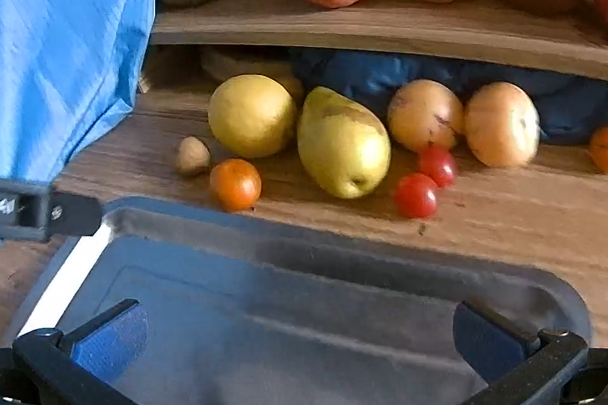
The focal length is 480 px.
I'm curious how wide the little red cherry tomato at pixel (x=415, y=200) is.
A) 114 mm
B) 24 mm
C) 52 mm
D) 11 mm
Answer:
B
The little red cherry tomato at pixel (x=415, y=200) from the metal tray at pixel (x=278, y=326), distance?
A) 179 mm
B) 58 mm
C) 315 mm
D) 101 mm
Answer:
D
